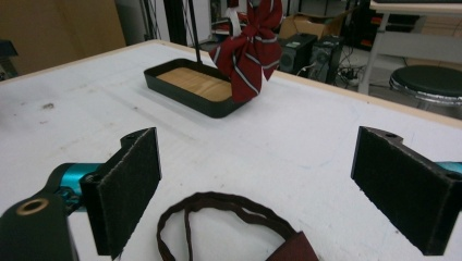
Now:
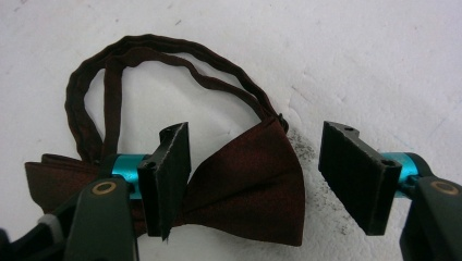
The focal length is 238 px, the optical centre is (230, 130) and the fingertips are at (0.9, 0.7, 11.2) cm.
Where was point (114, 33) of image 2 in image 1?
[180, 191]
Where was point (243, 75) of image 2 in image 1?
[272, 213]
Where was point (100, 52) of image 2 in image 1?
[180, 201]
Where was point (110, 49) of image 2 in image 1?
[186, 199]
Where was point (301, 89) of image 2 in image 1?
[304, 221]
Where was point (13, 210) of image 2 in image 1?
out of view
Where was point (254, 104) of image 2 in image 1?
[282, 229]
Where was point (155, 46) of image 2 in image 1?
[214, 198]
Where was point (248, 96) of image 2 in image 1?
[278, 224]
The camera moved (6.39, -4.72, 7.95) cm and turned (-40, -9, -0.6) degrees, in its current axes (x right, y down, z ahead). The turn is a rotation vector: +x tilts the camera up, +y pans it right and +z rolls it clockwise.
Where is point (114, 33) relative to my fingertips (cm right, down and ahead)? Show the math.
In image 1: (180, 191)
Lens distortion: small
Corrected for the turn = (180, 191) rotated by (40, 9, 0.6) degrees = (218, 16)
Disparity in x = 218 - 114 = 104 px
Pixels from centre = 218 - 230 = -12 px
Depth = (focal length * move right - pixels from centre * move ahead) / disparity = (238 * 6.39 - (-12) * 7.95) / 104 = (1520.82 - (-95.4)) / 104 = 1616.22 / 104 = 15.5 cm
Right of the camera = (x - centre x) * depth / focal length = (114 - 230) * 15.5 / 238 = -7.6 cm
Down from the camera = (y - centre y) * depth / focal length = (33 - 130) * 15.5 / 238 = -6.3 cm
From the fingertips = (right, down, depth) - fingertips = (-7.6, -6.3, 15.5) - (0.9, 0.7, 11.2) = (-8.5, -7.0, 4.3) cm
Between the fingers? no
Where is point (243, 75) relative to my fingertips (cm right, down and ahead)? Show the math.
In image 1: (272, 213)
Lens distortion: small
Corrected for the turn = (272, 213) rotated by (40, 9, 0.6) degrees = (314, 40)
Disparity in x = 314 - 243 = 71 px
Pixels from centre = 314 - 230 = 84 px
Depth = (focal length * move right - pixels from centre * move ahead) / disparity = (238 * 6.39 - 84 * 7.95) / 71 = (1520.82 - 667.8) / 71 = 853.02 / 71 = 12.0 cm
Right of the camera = (x - centre x) * depth / focal length = (243 - 230) * 12.0 / 238 = 0.7 cm
Down from the camera = (y - centre y) * depth / focal length = (75 - 130) * 12.0 / 238 = -2.8 cm
From the fingertips = (right, down, depth) - fingertips = (0.7, -2.8, 12.0) - (0.9, 0.7, 11.2) = (-0.2, -3.5, 0.8) cm
Between the fingers? no
